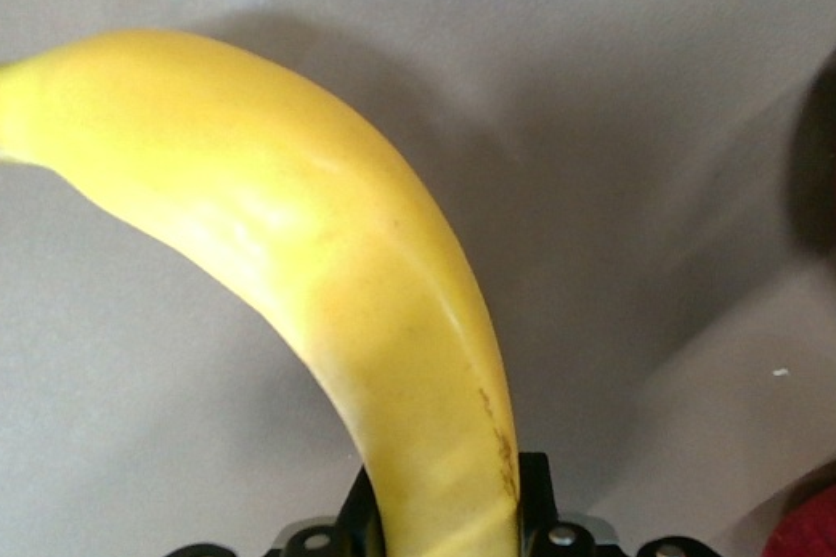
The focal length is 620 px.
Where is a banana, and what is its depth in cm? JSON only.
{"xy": [214, 150], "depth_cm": 9.4}
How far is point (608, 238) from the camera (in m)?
0.160
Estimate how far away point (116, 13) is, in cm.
13.5
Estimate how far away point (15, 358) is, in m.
0.166
